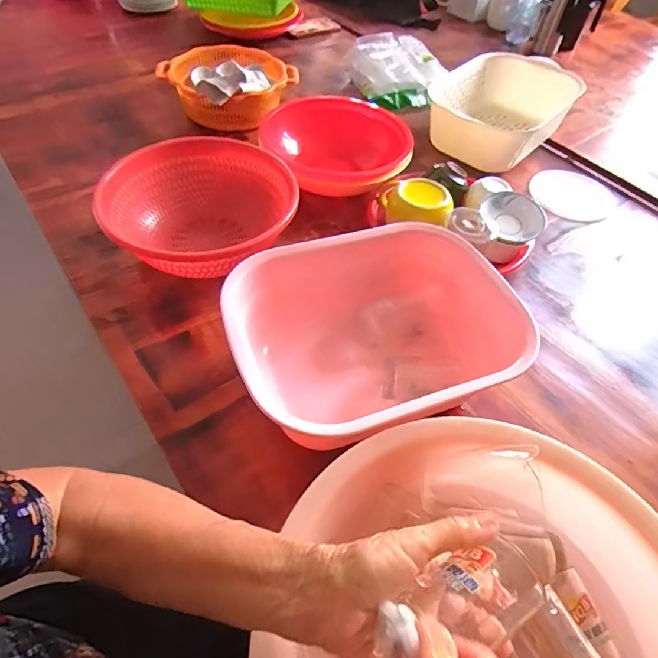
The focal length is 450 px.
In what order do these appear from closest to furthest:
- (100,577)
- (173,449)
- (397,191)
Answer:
1. (100,577)
2. (173,449)
3. (397,191)

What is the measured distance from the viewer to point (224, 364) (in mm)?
541

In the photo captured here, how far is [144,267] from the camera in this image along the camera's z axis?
64.2 cm

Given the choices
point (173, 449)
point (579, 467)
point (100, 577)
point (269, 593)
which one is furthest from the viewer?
point (173, 449)

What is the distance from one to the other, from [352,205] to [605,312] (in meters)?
0.421

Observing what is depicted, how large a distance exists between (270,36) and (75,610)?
1.273 metres

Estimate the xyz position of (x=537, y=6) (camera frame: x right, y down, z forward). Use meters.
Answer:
(0.546, -0.847, 1.174)

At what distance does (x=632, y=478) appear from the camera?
48.8 centimetres

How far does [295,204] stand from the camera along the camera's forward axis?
59.7 cm

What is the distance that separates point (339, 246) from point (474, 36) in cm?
113.8

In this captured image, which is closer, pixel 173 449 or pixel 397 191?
pixel 173 449

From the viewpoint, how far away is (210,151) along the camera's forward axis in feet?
2.262

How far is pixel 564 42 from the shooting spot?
1.228 metres

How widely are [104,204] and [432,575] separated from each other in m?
0.579

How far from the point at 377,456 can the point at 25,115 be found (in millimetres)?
961

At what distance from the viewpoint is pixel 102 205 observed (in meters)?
0.595

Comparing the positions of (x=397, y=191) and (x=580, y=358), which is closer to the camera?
(x=580, y=358)

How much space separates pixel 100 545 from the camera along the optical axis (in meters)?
0.279

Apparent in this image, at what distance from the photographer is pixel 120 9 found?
1293 millimetres

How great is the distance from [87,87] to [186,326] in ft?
2.330

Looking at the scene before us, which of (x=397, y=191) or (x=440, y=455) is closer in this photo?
(x=440, y=455)

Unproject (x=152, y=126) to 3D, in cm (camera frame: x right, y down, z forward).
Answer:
(-36.1, -41.4, 91.4)

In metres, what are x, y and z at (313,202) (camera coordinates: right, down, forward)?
(-0.024, -0.204, 0.725)
